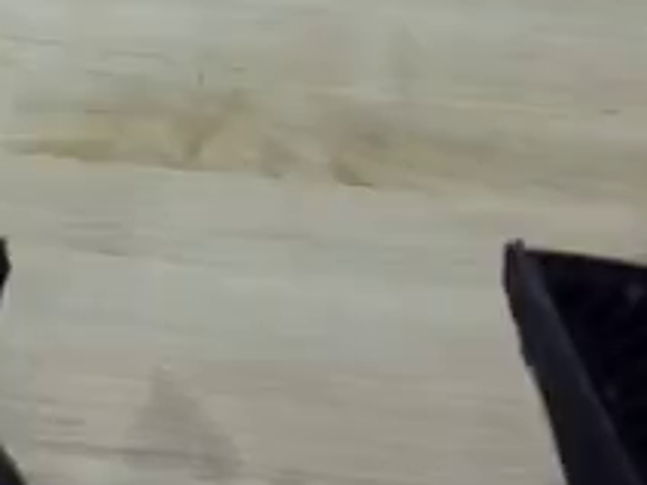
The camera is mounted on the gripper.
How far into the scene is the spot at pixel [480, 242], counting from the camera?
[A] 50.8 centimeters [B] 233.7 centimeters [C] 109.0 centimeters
[A] 50.8 centimeters
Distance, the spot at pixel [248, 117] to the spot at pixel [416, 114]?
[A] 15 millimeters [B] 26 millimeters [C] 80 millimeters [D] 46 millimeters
[C] 80 millimeters
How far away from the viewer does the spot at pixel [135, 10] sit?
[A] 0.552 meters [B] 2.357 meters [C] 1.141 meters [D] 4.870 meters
[A] 0.552 meters
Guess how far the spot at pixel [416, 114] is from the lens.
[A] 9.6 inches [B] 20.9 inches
[B] 20.9 inches
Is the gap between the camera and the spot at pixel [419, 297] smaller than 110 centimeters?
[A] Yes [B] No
[A] Yes
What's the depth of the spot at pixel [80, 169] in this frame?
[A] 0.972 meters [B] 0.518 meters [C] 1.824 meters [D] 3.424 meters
[B] 0.518 meters
